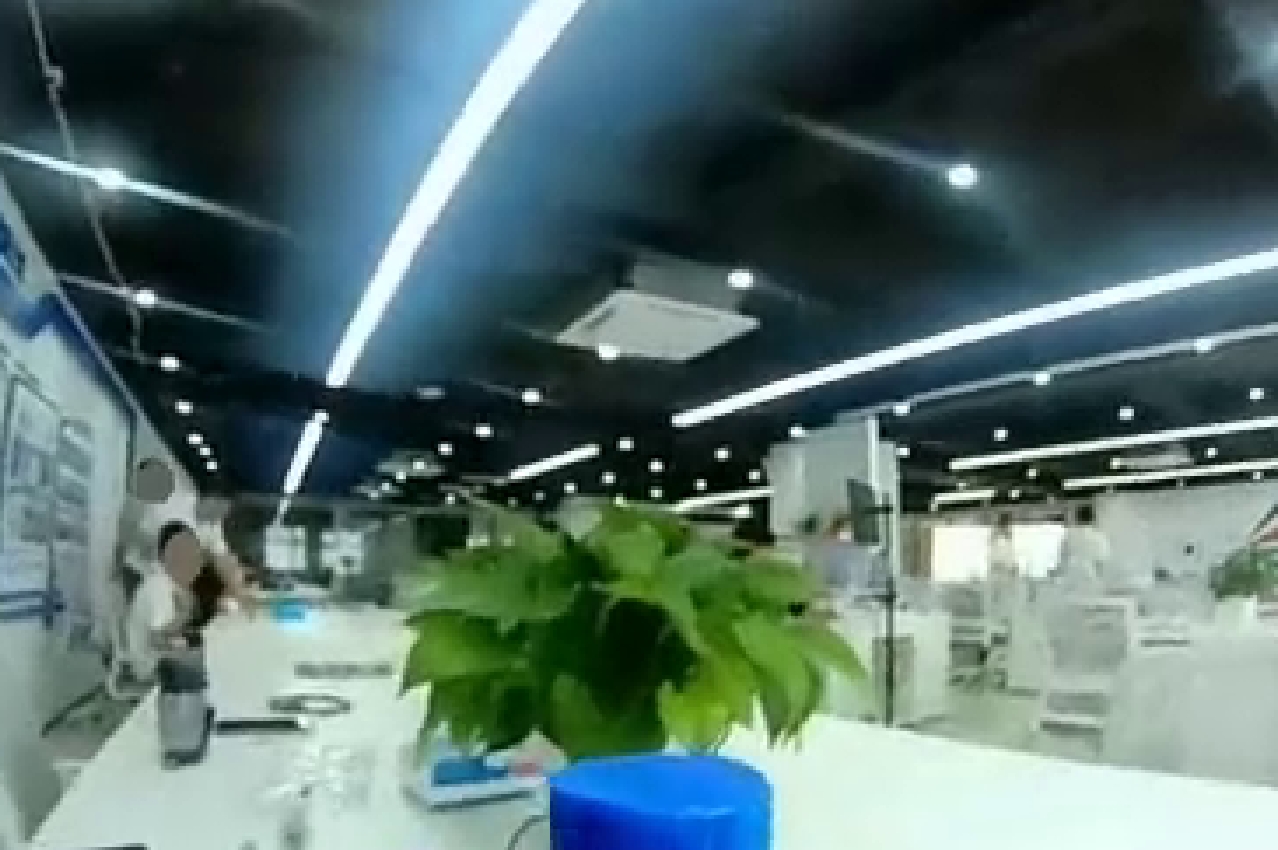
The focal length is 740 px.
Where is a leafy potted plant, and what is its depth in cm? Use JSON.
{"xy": [617, 634], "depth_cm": 52.8}
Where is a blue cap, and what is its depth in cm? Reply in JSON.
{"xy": [656, 830], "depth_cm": 10.4}
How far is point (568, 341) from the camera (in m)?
4.506
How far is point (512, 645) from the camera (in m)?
0.524
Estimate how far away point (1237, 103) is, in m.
1.912
